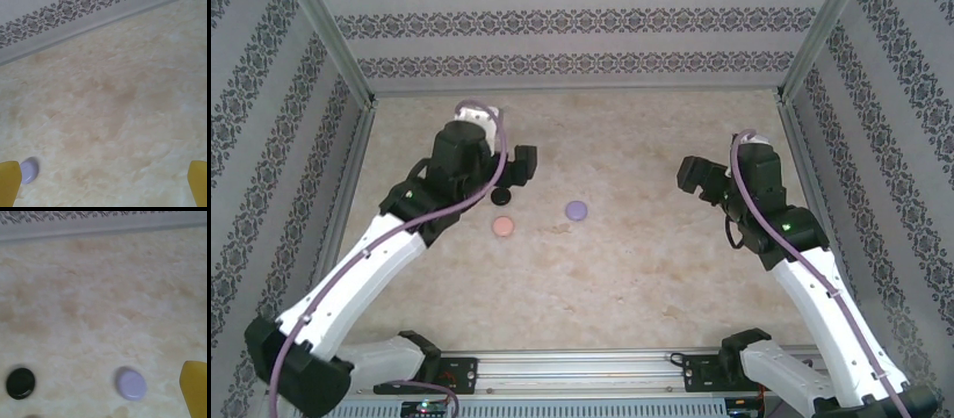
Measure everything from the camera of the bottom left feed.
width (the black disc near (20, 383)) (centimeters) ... 4.6
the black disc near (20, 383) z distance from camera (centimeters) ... 33.7
